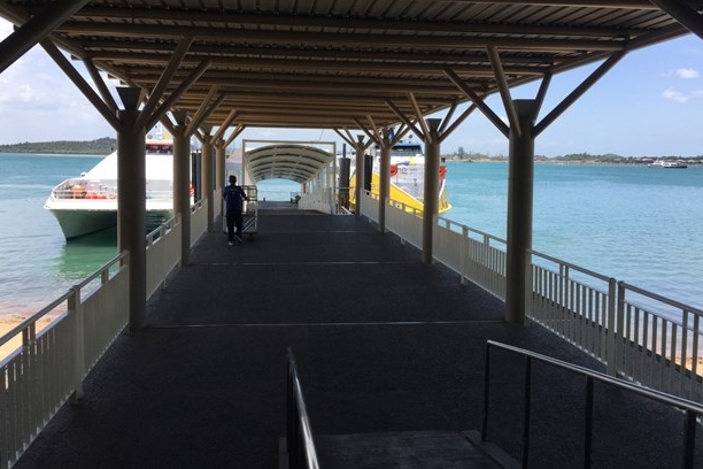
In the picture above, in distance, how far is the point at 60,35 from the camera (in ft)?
26.4

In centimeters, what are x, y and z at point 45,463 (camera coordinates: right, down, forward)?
(-198, 148, 466)

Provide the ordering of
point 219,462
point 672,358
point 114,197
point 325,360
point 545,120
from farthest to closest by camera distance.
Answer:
point 114,197 → point 545,120 → point 325,360 → point 672,358 → point 219,462

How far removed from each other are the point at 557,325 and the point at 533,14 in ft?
11.1

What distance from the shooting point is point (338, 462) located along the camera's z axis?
14.8 feet

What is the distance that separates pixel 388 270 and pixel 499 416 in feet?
24.7

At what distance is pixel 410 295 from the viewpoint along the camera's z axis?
10.6 metres

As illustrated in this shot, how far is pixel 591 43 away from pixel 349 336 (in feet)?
14.1

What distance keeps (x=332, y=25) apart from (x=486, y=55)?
287cm

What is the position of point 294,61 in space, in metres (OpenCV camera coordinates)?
(-0.84, -2.54, 10.59)

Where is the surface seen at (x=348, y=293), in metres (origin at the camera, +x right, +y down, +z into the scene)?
(-0.04, 0.88, 10.75)

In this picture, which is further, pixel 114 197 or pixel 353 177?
pixel 353 177

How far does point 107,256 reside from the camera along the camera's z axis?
102 feet

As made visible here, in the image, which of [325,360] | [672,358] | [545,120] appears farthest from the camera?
[545,120]

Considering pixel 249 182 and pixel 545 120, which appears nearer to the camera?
pixel 545 120

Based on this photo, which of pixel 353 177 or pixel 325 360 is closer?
pixel 325 360

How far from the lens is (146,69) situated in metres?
11.3

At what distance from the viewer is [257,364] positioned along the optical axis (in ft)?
23.1

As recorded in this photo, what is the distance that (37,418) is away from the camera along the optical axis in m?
4.99

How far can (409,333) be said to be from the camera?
27.4 ft

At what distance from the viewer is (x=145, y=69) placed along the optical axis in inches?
445

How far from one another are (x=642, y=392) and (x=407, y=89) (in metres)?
9.81

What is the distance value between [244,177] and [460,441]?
25951 mm
